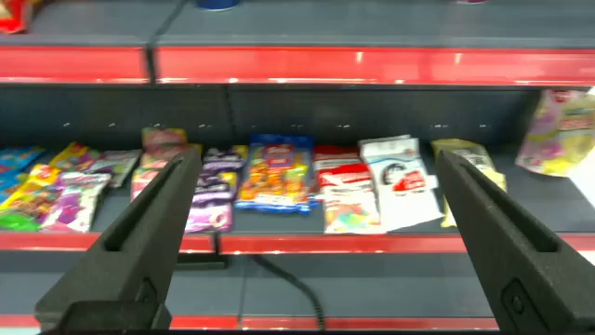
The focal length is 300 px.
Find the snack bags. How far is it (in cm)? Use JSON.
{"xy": [278, 172], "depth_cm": 70.3}
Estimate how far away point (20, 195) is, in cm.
65.7
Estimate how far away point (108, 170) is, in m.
0.740
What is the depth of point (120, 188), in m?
0.723
